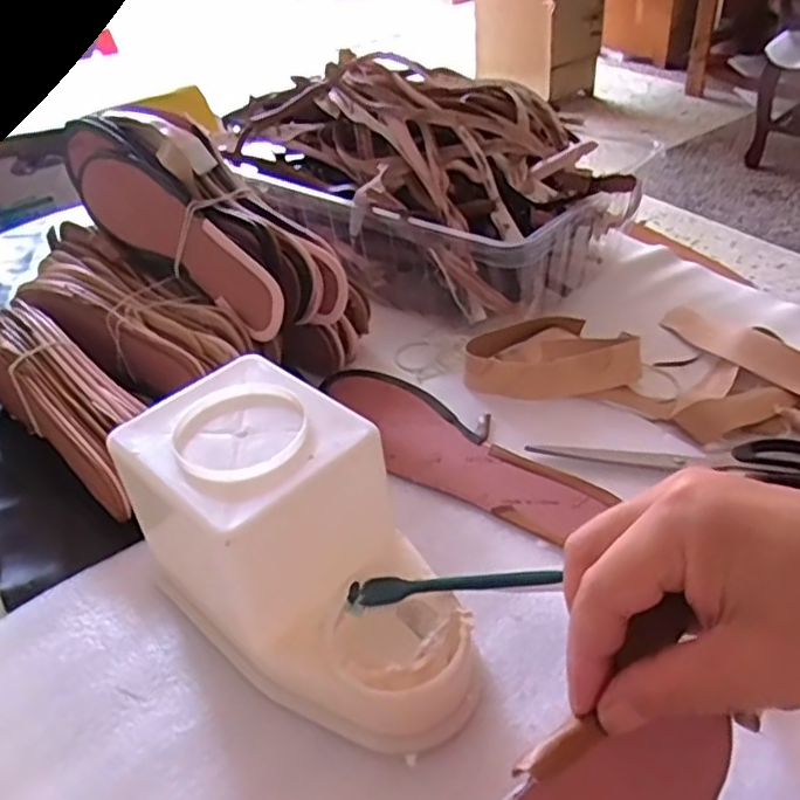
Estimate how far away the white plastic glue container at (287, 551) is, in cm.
37.1
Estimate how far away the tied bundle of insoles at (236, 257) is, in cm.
58.7
